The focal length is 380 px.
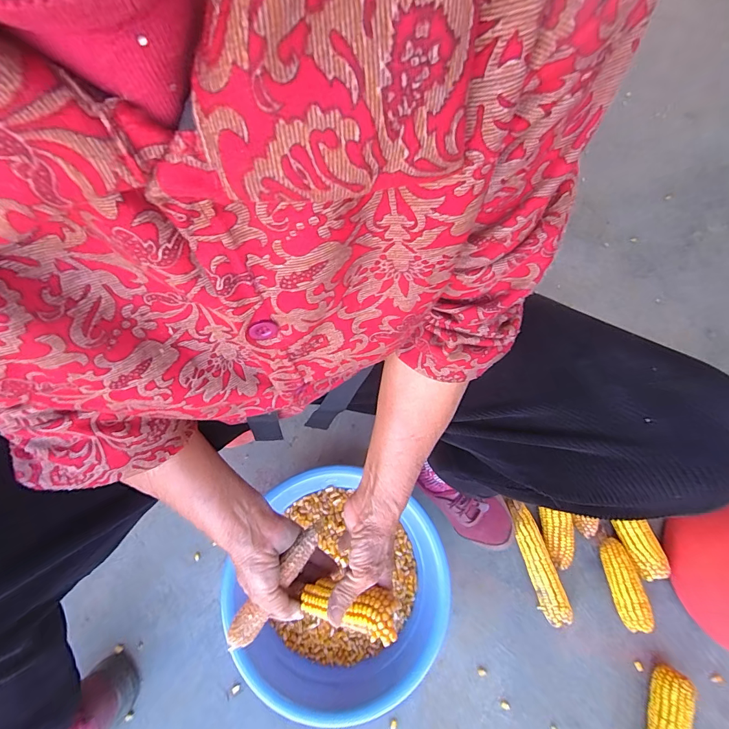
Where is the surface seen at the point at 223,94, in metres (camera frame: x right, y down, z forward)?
(-0.037, -0.070, 0.099)

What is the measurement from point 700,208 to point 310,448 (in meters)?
1.113

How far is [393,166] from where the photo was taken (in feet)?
0.412

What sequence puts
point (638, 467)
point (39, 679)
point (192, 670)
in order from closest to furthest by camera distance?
point (638, 467) < point (39, 679) < point (192, 670)

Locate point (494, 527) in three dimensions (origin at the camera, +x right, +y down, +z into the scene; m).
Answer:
(0.209, 0.262, 0.614)

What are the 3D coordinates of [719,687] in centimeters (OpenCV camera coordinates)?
(54.8, 49.9, 58.9)

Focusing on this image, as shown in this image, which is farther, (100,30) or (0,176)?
(0,176)

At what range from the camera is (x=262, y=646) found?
52.6cm

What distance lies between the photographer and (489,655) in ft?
1.958

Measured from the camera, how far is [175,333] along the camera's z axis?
0.213m

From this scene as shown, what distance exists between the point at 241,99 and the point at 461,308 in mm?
186

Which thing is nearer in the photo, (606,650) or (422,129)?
(422,129)

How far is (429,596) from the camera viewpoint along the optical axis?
545mm

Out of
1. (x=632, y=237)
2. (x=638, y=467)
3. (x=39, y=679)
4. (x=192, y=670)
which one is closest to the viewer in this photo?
(x=638, y=467)

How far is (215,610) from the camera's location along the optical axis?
610mm

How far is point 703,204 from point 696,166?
0.181 m

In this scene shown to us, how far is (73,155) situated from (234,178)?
4.3cm

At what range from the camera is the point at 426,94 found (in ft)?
0.361

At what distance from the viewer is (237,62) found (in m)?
0.094

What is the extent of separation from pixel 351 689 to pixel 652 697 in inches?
17.89

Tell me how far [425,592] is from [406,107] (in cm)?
60.8

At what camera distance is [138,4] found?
0.083 metres
